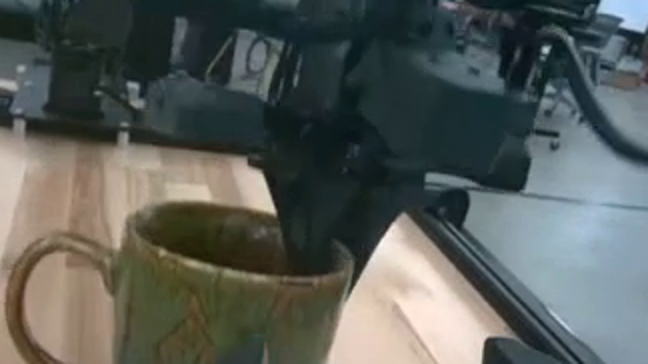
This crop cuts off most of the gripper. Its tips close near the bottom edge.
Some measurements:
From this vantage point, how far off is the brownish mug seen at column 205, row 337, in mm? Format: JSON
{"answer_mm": 253}
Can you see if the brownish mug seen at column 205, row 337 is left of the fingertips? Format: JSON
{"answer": true}
